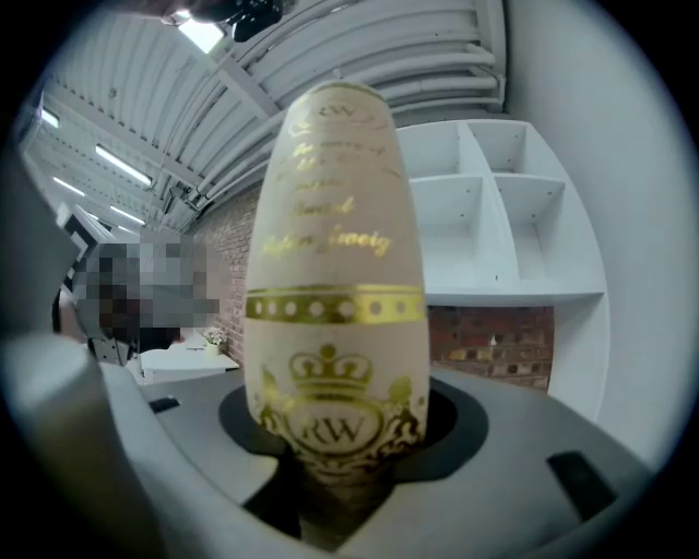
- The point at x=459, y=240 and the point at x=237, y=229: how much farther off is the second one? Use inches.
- 36.7 inches
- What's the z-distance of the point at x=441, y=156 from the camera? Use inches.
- 22.8 inches
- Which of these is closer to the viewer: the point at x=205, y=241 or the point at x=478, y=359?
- the point at x=478, y=359
